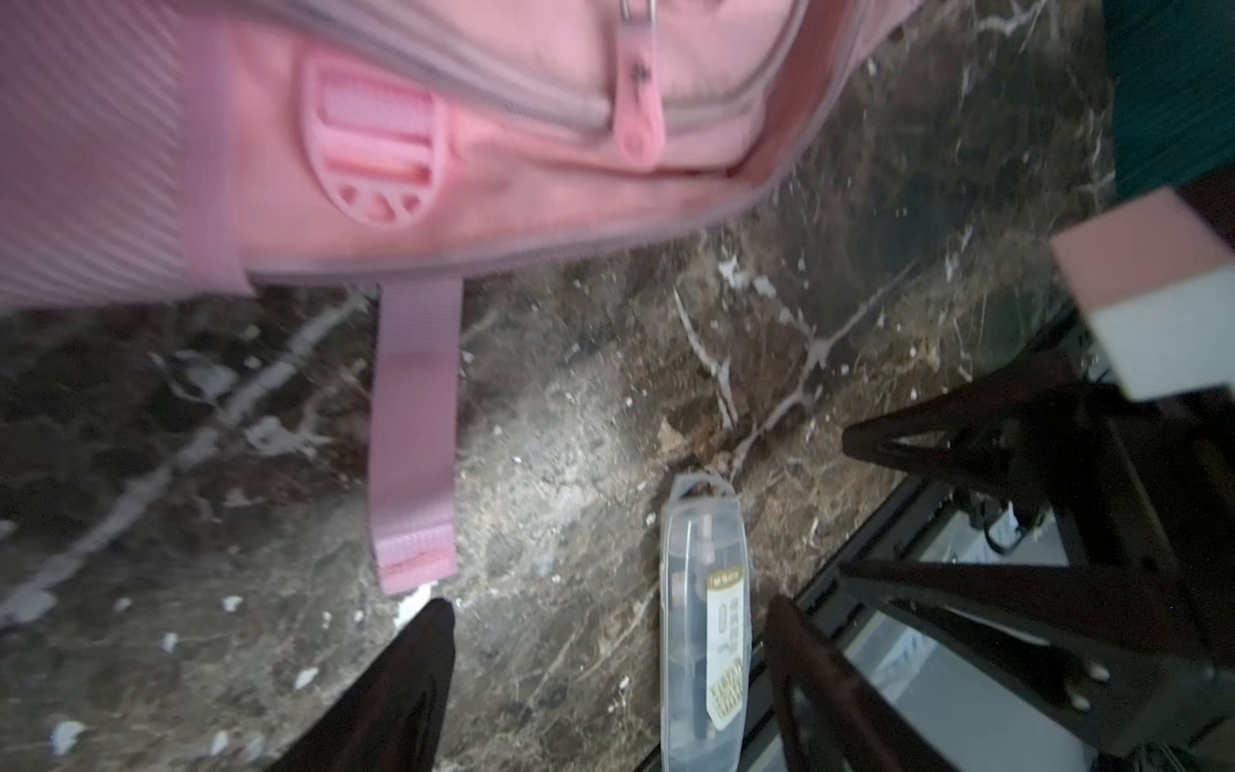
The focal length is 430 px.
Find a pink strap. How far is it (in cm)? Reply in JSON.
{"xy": [418, 317], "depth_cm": 14.6}
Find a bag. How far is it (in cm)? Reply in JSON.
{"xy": [413, 146], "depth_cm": 11.4}
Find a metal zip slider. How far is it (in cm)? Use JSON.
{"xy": [637, 94], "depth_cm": 10.8}
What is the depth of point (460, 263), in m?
0.126
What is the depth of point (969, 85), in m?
0.285
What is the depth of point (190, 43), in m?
0.094
